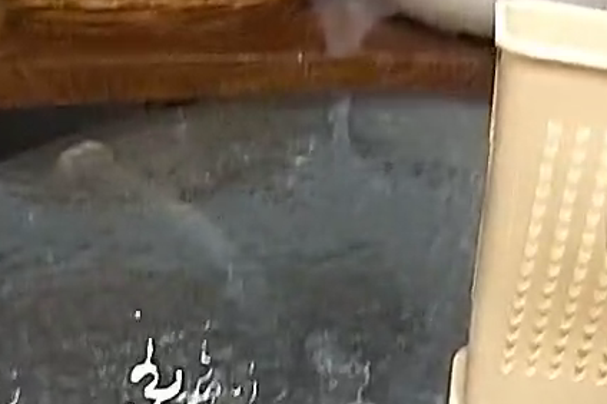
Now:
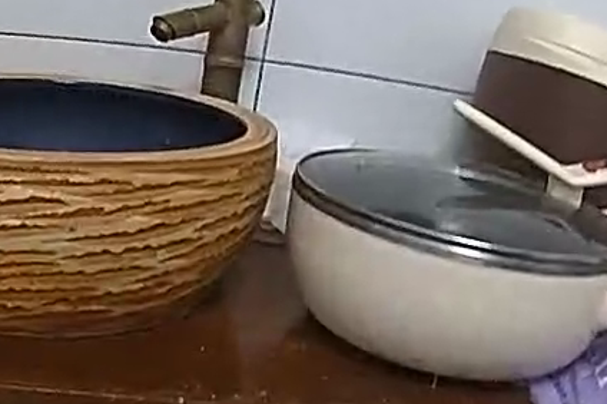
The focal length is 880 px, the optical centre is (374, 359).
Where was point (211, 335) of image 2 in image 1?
[309, 30]
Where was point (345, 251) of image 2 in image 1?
out of view
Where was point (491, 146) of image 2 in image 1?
out of view
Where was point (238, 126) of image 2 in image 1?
out of view
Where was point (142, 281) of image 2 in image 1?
out of view
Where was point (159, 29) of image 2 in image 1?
out of view
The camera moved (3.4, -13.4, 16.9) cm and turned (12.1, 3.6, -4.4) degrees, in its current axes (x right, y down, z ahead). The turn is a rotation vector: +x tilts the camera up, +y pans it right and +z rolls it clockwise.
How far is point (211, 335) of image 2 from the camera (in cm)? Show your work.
In image 1: (309, 30)
Lens distortion: too large to triangulate
Depth: about 67.9 cm
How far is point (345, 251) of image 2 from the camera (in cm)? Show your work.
In image 1: out of view, so can't triangulate
Depth: about 63.2 cm
